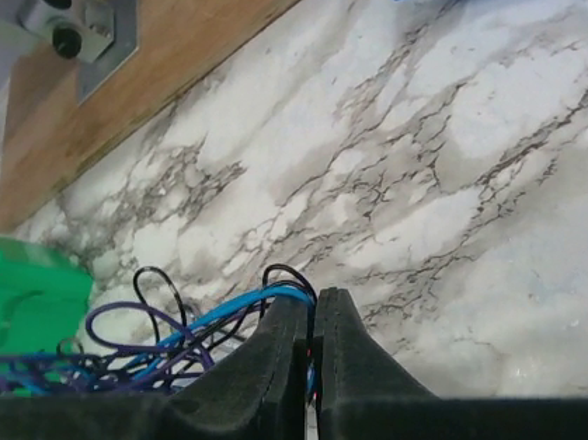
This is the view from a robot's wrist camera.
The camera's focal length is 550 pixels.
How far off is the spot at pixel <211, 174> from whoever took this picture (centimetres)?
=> 37.9
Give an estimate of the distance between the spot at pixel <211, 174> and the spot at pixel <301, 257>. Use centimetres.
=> 10.9
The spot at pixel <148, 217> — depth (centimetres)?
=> 42.2
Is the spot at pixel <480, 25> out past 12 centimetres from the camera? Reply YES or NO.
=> YES.
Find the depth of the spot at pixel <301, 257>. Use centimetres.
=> 30.4
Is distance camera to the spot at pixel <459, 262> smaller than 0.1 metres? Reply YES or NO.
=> NO.
